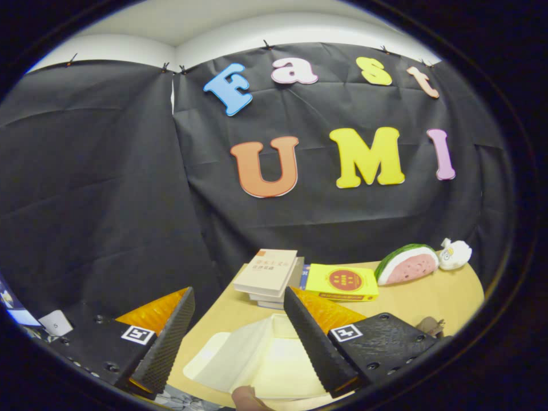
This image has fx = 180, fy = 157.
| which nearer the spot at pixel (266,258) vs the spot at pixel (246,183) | spot at pixel (266,258) |
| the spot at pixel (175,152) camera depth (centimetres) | 83.9 |
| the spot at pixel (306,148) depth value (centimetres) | 82.2 |
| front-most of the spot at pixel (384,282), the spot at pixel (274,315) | spot at pixel (274,315) |
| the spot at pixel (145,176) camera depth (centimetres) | 70.1 |
